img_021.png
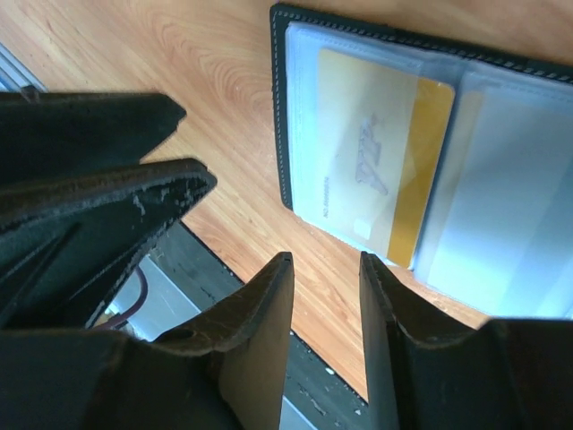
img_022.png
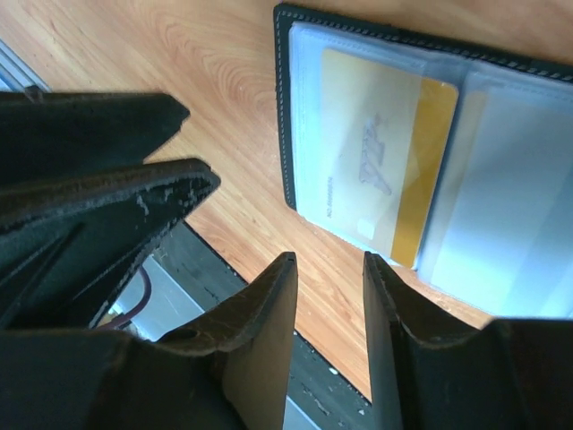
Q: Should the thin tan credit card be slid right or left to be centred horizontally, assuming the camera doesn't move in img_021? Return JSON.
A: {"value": "left"}
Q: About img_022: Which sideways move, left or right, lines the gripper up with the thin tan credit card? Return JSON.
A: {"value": "right"}
